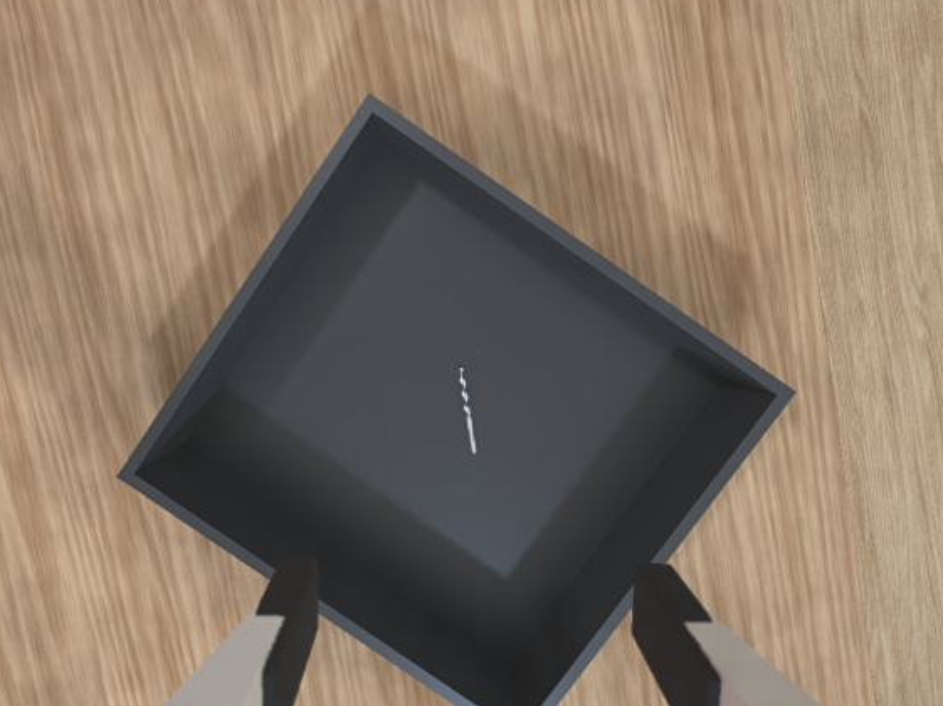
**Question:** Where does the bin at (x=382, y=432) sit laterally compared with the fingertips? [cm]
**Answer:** Left 4.3 centimeters

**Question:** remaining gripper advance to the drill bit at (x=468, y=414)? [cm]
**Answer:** 25.0 centimeters

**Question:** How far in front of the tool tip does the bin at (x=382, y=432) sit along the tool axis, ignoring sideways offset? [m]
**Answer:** 0.254 meters

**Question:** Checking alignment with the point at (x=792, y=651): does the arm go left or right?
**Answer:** Right

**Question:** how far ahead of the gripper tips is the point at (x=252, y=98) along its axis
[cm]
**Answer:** 26.7 centimeters

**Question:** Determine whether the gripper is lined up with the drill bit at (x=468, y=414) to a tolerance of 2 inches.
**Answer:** Yep

